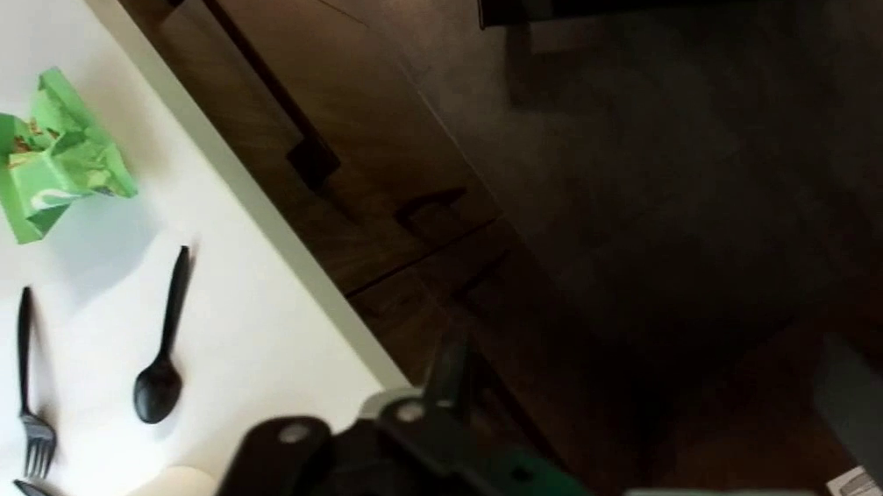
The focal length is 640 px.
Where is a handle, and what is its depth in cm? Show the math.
Position in the image: (181, 271)
Opposite edges: (162, 355), (187, 246)
Apparent size = sqrt((187 - 162)^2 + (355 - 246)^2) = 112 px
True size: about 8.2 cm
Depth = focal length * true size / apparent size = 640 * 8.2 / 112 = 46.9 cm
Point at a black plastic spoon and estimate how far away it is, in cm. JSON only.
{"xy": [158, 382], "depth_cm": 45.7}
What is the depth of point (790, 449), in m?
0.83
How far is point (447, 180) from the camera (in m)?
1.00
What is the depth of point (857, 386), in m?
0.14
